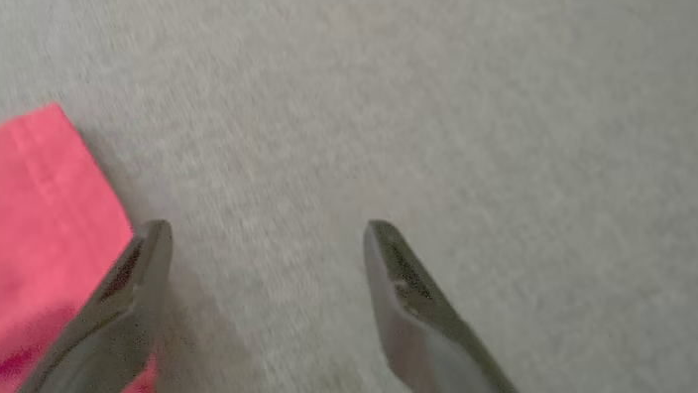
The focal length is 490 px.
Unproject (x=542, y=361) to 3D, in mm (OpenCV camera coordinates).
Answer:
(48, 41, 132)

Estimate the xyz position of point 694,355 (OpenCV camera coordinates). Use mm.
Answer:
(85, 40, 136)

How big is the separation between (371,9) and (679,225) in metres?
0.125

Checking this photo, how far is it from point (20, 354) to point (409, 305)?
0.093m

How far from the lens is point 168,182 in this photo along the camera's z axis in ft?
0.486

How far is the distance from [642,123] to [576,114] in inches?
0.81

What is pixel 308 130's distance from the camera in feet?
0.534

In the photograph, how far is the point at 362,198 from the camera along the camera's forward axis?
0.494 feet

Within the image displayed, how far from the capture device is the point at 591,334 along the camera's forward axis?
13.6 cm

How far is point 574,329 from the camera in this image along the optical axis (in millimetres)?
136

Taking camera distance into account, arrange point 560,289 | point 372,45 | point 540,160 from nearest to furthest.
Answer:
1. point 560,289
2. point 540,160
3. point 372,45

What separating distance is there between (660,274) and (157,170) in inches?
5.80

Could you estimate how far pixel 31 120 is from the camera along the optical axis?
138 millimetres

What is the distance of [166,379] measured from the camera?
11.9 centimetres

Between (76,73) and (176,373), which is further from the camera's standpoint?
(76,73)

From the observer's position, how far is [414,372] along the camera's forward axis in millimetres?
86

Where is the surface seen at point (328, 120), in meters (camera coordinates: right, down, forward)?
(-0.007, -0.025, 0.165)

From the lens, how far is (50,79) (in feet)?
0.552

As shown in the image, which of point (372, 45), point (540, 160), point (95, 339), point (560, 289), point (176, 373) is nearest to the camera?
point (95, 339)

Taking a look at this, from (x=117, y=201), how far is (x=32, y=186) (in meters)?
0.027

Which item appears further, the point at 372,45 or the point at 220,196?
the point at 372,45

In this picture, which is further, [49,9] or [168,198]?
[49,9]

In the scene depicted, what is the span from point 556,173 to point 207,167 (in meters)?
0.107
